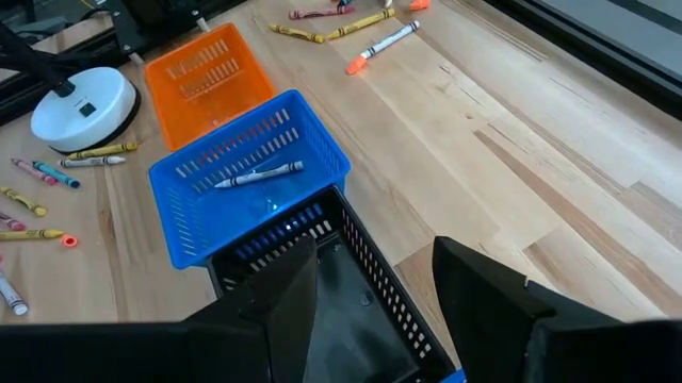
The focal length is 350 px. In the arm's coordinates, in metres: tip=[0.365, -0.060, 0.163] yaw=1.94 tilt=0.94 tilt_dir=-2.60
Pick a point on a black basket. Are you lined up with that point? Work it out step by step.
Black basket: at (375, 345)
Going straight down, the gripper lands at: (411, 333)
Offset right in the image ≈ -0.028 m
Offset up in the image ≈ -0.003 m
Image right, in the arm's axes = (cos(yaw), sin(yaw)) = (cos(1.94), sin(1.94)) = (-0.361, 0.933)
Image up, in the arm's axes = (-sin(yaw), cos(yaw)) = (-0.933, -0.361)
Move = offset right · image right + offset up · image up = -0.028 · (-0.361, 0.933) + (-0.003) · (-0.933, -0.361) = (0.013, -0.025) m
New position = tip + move = (0.365, -0.060) + (0.013, -0.025) = (0.378, -0.085) m
Length of the move = √(0.013² + (-0.025)²) = 0.028 m
Lined up (within 0.02 m)? 0.028 ≥ 0.02, so no
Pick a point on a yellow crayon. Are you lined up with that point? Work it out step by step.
Yellow crayon: at (354, 28)
Going straight down, the gripper lands at: (411, 333)
Offset right in the image ≈ -0.040 m
Offset up in the image ≈ 0.366 m
Image right, in the arm's axes = (cos(yaw), sin(yaw)) = (cos(1.94), sin(1.94)) = (-0.361, 0.933)
Image up, in the arm's axes = (-sin(yaw), cos(yaw)) = (-0.933, -0.361)
Move = offset right · image right + offset up · image up = -0.040 · (-0.361, 0.933) + 0.366 · (-0.933, -0.361) = (-0.327, -0.169) m
New position = tip + move = (0.365, -0.060) + (-0.327, -0.169) = (0.038, -0.229) m
Length of the move = √((-0.327)² + (-0.169)²) = 0.368 m
Lined up (within 0.02 m)? 0.368 ≥ 0.02, so no
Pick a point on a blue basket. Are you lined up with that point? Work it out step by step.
Blue basket: at (278, 136)
Going straight down, the gripper lands at: (411, 333)
Offset right in the image ≈ -0.115 m
Offset up in the image ≈ 0.188 m
Image right, in the arm's axes = (cos(yaw), sin(yaw)) = (cos(1.94), sin(1.94)) = (-0.361, 0.933)
Image up, in the arm's axes = (-sin(yaw), cos(yaw)) = (-0.933, -0.361)
Move = offset right · image right + offset up · image up = -0.115 · (-0.361, 0.933) + 0.188 · (-0.933, -0.361) = (-0.134, -0.175) m
New position = tip + move = (0.365, -0.060) + (-0.134, -0.175) = (0.231, -0.235) m
Length of the move = √((-0.134)² + (-0.175)²) = 0.220 m
Lined up (within 0.02 m)? 0.220 ≥ 0.02, so no
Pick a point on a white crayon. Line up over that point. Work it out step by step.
White crayon: at (294, 166)
Going straight down, the gripper lands at: (411, 333)
Offset right in the image ≈ -0.100 m
Offset up in the image ≈ 0.160 m
Image right, in the arm's axes = (cos(yaw), sin(yaw)) = (cos(1.94), sin(1.94)) = (-0.361, 0.933)
Image up, in the arm's axes = (-sin(yaw), cos(yaw)) = (-0.933, -0.361)
Move = offset right · image right + offset up · image up = -0.100 · (-0.361, 0.933) + 0.160 · (-0.933, -0.361) = (-0.113, -0.151) m
New position = tip + move = (0.365, -0.060) + (-0.113, -0.151) = (0.252, -0.211) m
Length of the move = √((-0.113)² + (-0.151)²) = 0.189 m
Lined up before the move (within 0.02 m)? 0.189 ≥ 0.02, so no
